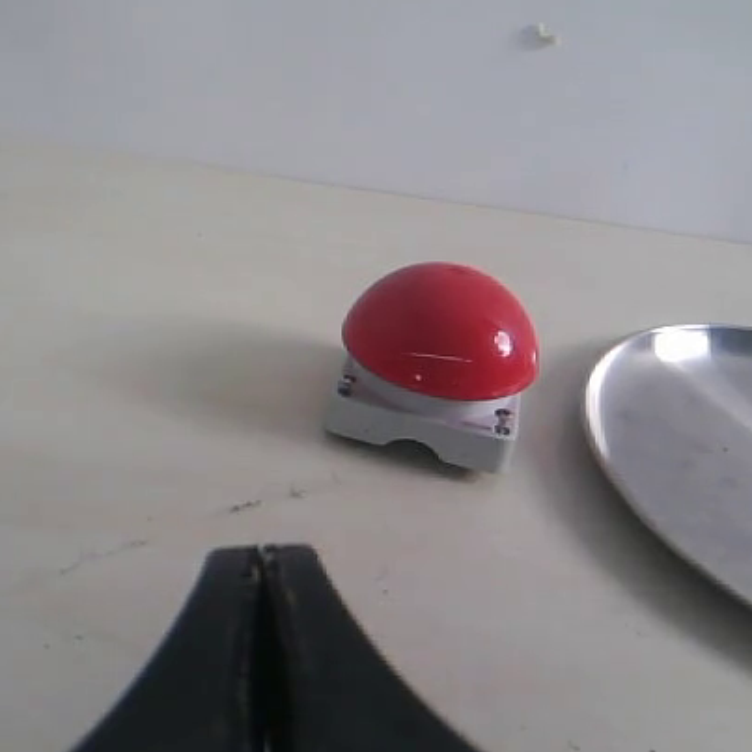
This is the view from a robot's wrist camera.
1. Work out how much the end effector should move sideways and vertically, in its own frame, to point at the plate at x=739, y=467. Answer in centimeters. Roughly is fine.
right by 24 centimeters, down by 13 centimeters
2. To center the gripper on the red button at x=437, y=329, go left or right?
right
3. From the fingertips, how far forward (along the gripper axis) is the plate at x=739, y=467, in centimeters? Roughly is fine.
roughly 31 centimeters
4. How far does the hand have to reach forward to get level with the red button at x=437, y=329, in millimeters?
roughly 290 millimeters
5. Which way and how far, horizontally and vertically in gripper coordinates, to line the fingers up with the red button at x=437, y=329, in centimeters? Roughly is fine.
right by 8 centimeters, down by 6 centimeters
